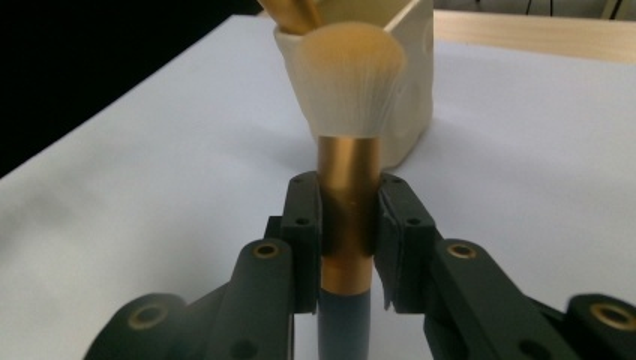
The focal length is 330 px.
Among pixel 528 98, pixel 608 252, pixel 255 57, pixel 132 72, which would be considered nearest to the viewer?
pixel 608 252

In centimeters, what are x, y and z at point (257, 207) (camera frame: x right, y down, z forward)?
(-4.8, 2.2, 26.5)

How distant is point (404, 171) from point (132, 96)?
1.311 ft

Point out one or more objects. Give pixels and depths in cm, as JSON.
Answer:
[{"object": "gold ferrule", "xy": [345, 219], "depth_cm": 8.3}]

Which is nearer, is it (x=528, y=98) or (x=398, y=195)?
(x=398, y=195)

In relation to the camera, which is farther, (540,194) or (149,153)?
(149,153)

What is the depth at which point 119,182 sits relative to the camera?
1.101 ft

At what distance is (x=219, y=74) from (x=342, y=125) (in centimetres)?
39.7

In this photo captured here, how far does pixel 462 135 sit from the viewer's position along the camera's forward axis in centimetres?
25.5

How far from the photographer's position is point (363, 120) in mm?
78

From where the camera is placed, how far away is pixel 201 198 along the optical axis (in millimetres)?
288

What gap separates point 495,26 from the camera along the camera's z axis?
368 millimetres

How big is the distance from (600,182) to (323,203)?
212 millimetres

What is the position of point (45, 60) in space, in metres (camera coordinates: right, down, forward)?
(-0.615, -0.271, 0.732)

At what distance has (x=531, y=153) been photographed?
0.748 feet

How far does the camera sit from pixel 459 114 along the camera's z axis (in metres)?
0.269

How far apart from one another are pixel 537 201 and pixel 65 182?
0.449m

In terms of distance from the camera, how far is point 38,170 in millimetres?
388
